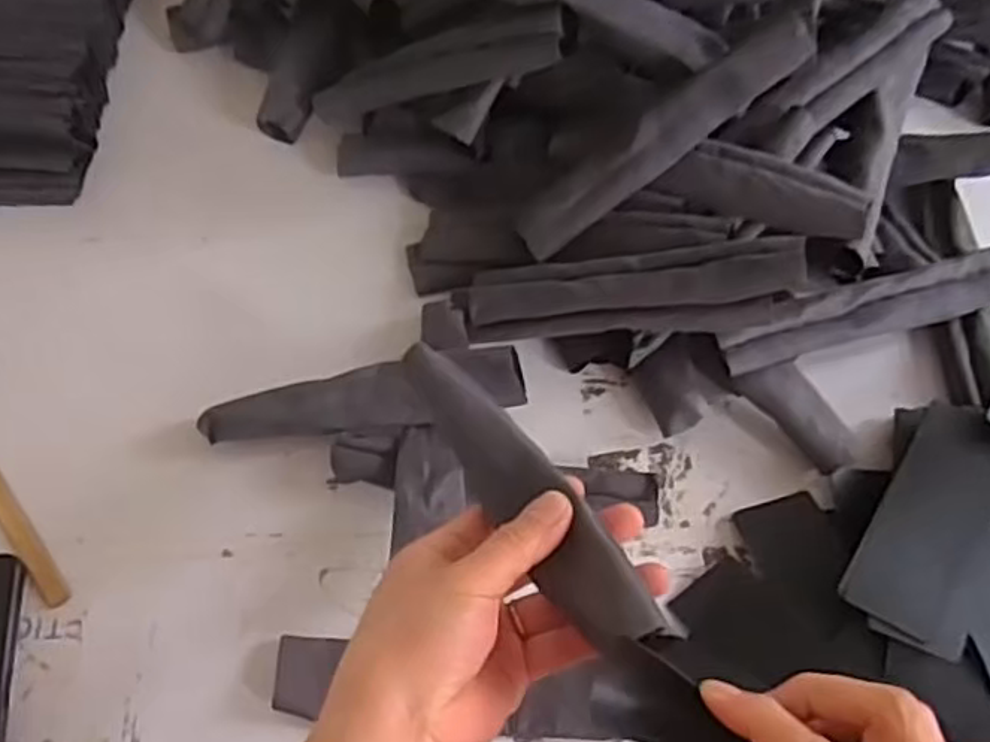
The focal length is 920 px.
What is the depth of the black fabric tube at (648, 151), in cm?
52.7
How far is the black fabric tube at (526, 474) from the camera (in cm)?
39.9
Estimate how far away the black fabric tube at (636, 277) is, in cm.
52.1
